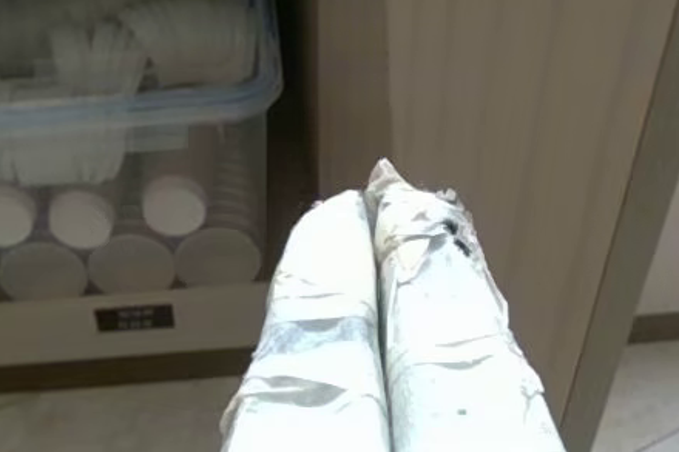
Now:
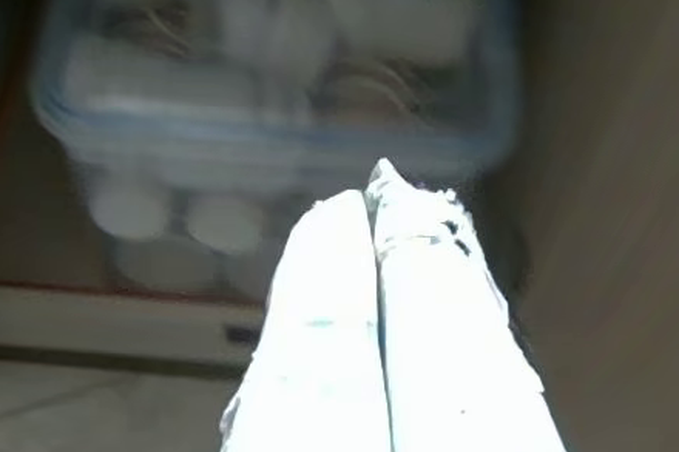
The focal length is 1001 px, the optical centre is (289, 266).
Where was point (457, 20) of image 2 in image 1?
[237, 42]
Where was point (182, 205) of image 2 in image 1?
[43, 206]
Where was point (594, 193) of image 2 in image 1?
[327, 93]
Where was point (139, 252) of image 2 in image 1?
[14, 258]
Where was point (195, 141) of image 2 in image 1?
[34, 126]
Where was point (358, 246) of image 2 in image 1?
on the gripper
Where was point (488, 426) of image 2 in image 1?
on the gripper
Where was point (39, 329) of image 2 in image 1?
out of view
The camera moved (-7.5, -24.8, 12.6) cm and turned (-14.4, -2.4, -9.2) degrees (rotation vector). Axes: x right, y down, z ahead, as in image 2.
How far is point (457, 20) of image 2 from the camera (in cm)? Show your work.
Match in image 1: (237, 42)
Lens distortion: small
With the camera's turn undone = (237, 42) rotated by (14.4, 2.4, 9.2) degrees = (338, -246)
Shift in y = -246 - 20 = -266 px
Pixels from centre = -246 - 266 = -512 px
Depth = (focal length * move down - pixels from centre * move ahead) / shift = (1001 * (-24.8) - (-512) * 12.6) / (-266) = (-24824.8 - (-6451.2)) / (-266) = -18373.6 / (-266) = 69.1 cm
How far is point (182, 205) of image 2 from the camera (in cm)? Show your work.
Match in image 1: (43, 206)
Lens distortion: small
With the camera's turn undone = (43, 206) rotated by (14.4, 2.4, 9.2) degrees = (109, -91)
Shift in y = -91 - 205 = -296 px
Pixels from centre = -91 - 266 = -357 px
Depth = (focal length * move down - pixels from centre * move ahead) / shift = (1001 * (-24.8) - (-357) * 12.6) / (-296) = (-24824.8 - (-4498.2)) / (-296) = -20326.6 / (-296) = 68.7 cm
